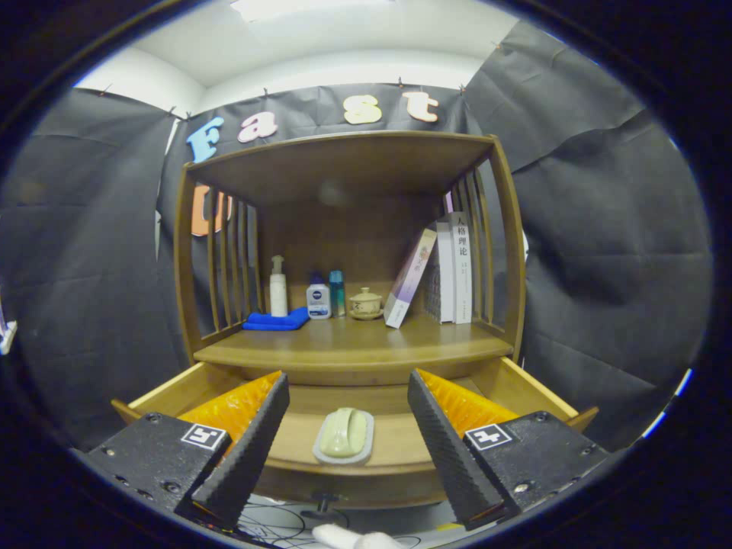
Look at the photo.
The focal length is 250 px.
Input: How far off is the top shelf seen at x=347, y=152 from pixel x=223, y=152? Roughly is fine. Don't use digits.
Output: one hundred six centimetres
Input: What's the camera's distance to the wooden drawer seen at x=178, y=385? Roughly is fine. Don't use digits.
Output: twenty-five centimetres
Input: Is the little lidded pot seen at x=366, y=303 at less than 100 centimetres from the camera?
Output: yep
Input: Report the depth value at the white pump bottle seen at x=277, y=288. Roughly is fine. Don't use digits.
Output: sixty-three centimetres
Input: The grey-white dish seen at x=345, y=435 — depth? Roughly is fine. Don't use digits.
Output: twenty-five centimetres
Input: Given the folded blue cloth seen at x=275, y=320 and the top shelf seen at x=347, y=152, return the one farther from the camera.
Output: the folded blue cloth
Input: the depth at pixel x=143, y=262? Roughly is fine. Don't use digits.
Output: eighty-two centimetres
Input: Give me the depth of pixel x=529, y=358. Roughly is fine. Don't use digits.
Output: seventy-eight centimetres
